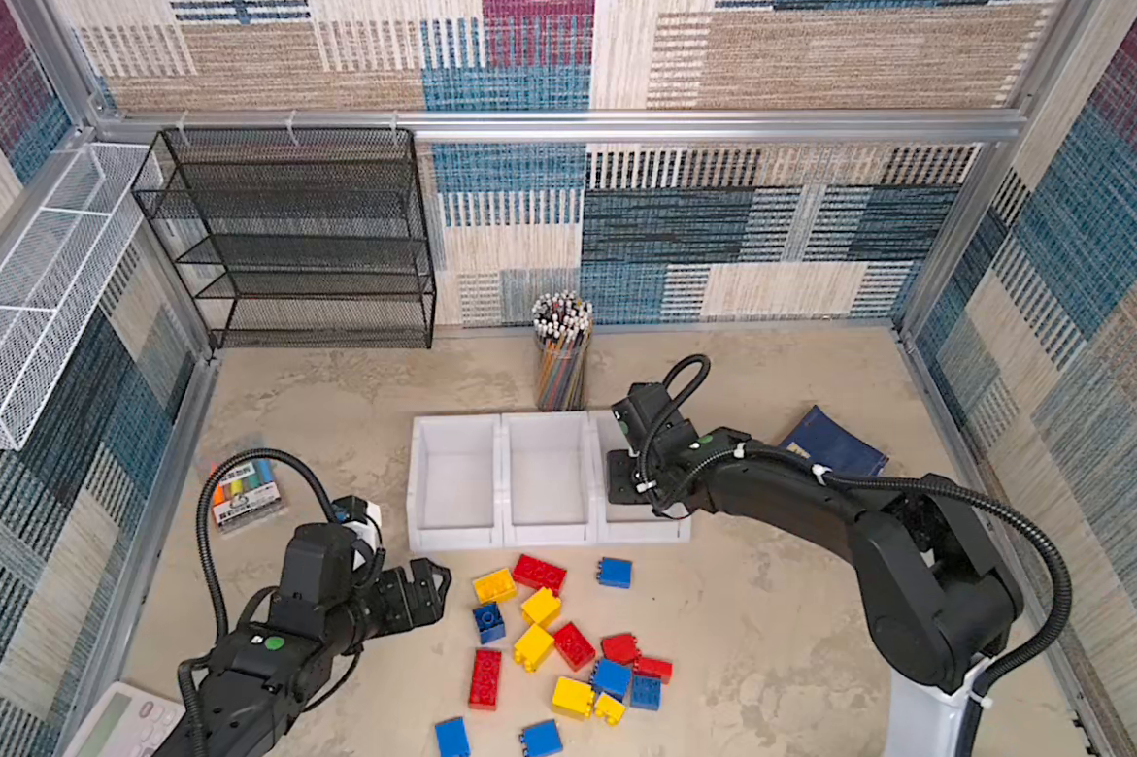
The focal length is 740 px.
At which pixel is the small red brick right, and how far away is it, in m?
(651, 666), 0.875 m
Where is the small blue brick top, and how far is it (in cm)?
(611, 573), 94.5 cm
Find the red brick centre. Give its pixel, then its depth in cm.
(569, 642), 88.4 cm
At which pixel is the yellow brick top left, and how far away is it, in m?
(498, 588), 0.932 m
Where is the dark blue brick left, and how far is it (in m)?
(489, 619), 0.875 m
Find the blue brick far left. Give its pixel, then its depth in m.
(452, 740), 0.818 m
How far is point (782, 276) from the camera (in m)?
1.198
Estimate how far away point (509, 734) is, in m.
0.829
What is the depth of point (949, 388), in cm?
116.7
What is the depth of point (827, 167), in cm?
104.7
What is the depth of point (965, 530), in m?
0.530
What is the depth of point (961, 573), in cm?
53.7
